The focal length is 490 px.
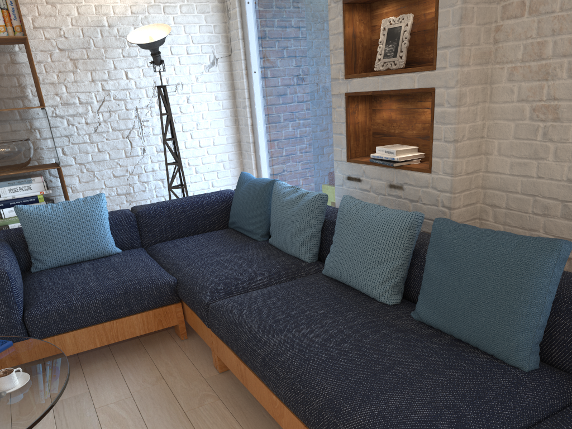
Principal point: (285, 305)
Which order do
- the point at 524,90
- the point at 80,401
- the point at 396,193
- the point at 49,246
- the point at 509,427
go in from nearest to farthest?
1. the point at 509,427
2. the point at 524,90
3. the point at 80,401
4. the point at 396,193
5. the point at 49,246

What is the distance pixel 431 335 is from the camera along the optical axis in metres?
1.81

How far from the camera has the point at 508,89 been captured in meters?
2.03

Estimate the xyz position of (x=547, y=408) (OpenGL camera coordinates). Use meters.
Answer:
(0.79, -0.31, -1.47)

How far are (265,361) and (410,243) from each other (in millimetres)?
795

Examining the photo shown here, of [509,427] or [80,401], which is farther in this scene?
[80,401]

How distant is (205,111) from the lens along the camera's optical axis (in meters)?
4.27

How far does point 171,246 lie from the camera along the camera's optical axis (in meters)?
3.24

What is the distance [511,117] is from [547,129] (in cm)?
17

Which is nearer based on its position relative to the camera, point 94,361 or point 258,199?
point 94,361

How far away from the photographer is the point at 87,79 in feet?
12.4

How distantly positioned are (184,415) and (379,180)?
1582 mm

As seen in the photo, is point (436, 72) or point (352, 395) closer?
point (352, 395)

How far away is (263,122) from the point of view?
165 inches

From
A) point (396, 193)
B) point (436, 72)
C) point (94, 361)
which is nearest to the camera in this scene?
point (436, 72)

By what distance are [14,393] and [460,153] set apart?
2030mm

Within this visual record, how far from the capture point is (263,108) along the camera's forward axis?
4.14 metres

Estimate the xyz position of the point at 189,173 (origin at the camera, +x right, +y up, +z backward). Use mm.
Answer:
(-866, 1185, -4377)

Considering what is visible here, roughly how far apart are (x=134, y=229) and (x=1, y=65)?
5.18 feet

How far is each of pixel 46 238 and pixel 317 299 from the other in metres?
1.77

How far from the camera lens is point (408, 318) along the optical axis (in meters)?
1.96

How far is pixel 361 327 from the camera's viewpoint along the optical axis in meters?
1.91

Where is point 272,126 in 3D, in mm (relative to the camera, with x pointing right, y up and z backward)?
(-110, 1498, -4080)
